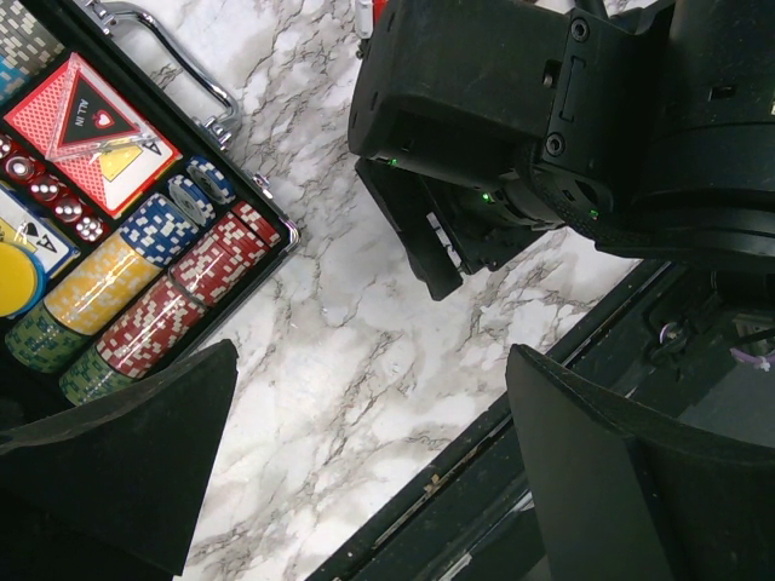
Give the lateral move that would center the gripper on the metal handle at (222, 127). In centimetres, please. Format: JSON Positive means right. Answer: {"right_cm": -11.5}
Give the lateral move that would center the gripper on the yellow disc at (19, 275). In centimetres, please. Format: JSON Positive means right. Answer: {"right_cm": -24.0}
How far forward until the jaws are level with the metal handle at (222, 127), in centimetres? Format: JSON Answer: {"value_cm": 22.9}
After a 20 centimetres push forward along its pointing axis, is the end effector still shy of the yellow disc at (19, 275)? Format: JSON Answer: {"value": false}
